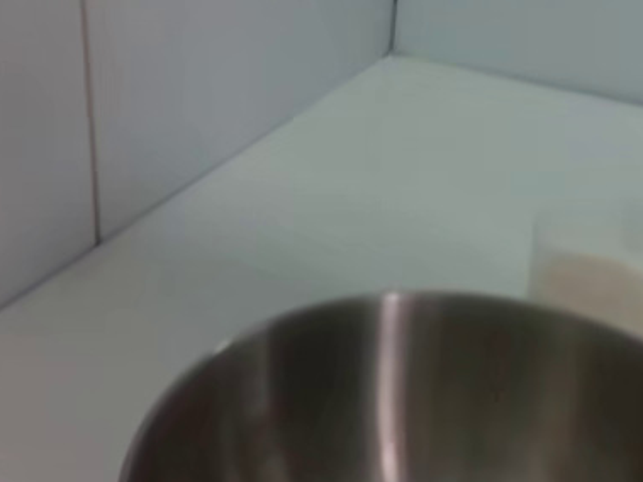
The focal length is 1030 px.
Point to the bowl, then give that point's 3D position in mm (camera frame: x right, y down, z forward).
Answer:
[486, 470], at (66, 92, 416)

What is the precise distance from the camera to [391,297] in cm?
40.4

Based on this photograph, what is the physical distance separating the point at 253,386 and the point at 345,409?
0.046 m

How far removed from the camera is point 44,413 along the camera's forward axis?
0.467 meters

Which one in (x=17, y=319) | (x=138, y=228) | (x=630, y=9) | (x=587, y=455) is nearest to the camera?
(x=587, y=455)

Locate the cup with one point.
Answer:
(608, 274)

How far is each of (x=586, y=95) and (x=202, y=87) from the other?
34.3 cm

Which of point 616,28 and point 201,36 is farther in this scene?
point 616,28

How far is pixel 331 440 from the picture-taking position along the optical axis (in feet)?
1.317

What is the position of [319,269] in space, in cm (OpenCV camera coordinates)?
(-0.1, 1.6, 58.2)

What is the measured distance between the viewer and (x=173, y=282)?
563 millimetres

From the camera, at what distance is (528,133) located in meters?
0.755

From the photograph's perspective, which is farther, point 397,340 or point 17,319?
point 17,319

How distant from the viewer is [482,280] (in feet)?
1.895

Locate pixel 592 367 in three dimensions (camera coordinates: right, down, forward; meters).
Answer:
(0.105, 0.049, 0.402)

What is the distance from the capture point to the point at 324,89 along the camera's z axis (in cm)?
79.1

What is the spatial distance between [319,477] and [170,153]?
283 mm

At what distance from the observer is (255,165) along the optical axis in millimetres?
689

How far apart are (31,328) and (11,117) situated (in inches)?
4.15
